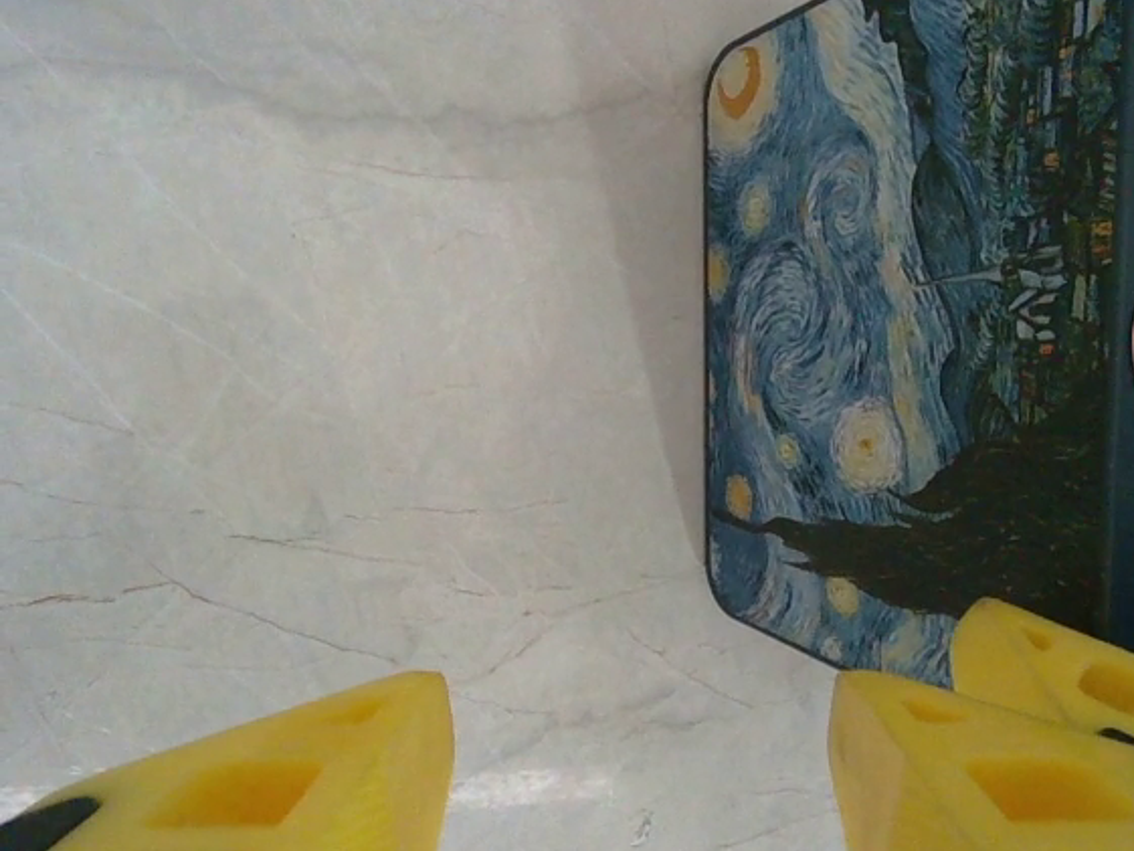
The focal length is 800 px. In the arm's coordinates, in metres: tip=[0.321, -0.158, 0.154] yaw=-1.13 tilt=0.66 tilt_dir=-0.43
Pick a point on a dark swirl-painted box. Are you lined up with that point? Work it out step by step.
Dark swirl-painted box: at (918, 269)
Where the gripper would land if it went straight down: (380, 527)
Error right in the image: about 0.100 m
Error up in the image: about 0.062 m
Image right, in the arm's axes = (cos(yaw), sin(yaw)) = (cos(-1.13), sin(-1.13)) = (0.427, -0.904)
Image up, in the arm's axes = (-sin(yaw), cos(yaw)) = (0.904, 0.427)
Move = error right * image right + error up * image up = 0.100 * (0.427, -0.904) + 0.062 * (0.904, 0.427) = (0.099, -0.064) m
Goal = tip + move = (0.321, -0.158) + (0.099, -0.064) = (0.420, -0.222) m
Distance to move = sqrt(0.099^2 + (-0.064)^2) = 0.118 m
Lined up (within 0.02 m)? 0.118 >= 0.02, so no
